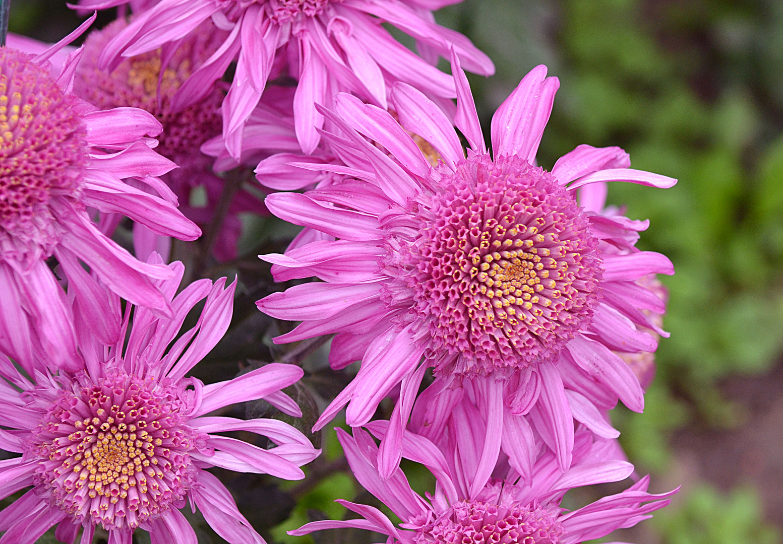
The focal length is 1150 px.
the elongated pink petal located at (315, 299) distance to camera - 210 mm
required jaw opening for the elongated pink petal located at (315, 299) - 6 mm
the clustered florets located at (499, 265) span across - 40 mm
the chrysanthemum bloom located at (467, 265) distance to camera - 215 mm
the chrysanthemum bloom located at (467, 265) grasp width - 81 mm
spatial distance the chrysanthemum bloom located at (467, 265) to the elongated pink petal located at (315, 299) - 29 mm
